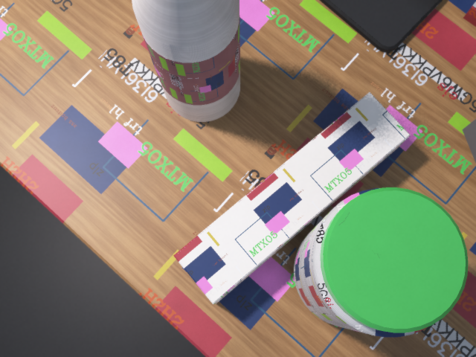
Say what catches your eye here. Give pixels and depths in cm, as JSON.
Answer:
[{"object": "box", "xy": [291, 198], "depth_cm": 40.3}]

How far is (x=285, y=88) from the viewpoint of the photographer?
0.46 metres

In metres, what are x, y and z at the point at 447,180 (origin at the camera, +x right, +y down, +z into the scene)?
(0.159, 0.001, 0.444)

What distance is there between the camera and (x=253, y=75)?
1.519 feet

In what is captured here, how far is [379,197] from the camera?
296 millimetres

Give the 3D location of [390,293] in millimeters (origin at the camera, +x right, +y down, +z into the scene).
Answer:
(75, 56, 286)

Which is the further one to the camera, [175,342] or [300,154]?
[175,342]

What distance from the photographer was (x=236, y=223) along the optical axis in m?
0.40

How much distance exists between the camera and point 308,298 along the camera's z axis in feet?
1.23

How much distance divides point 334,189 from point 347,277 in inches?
4.85

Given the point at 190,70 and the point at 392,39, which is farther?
the point at 392,39

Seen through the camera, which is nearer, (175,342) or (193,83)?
(193,83)

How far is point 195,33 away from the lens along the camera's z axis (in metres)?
0.31

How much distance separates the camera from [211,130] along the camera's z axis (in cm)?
45.4

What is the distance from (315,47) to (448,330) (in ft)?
0.78

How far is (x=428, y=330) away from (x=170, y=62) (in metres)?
0.26

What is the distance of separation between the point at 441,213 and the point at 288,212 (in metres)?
0.13

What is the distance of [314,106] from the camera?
457 mm
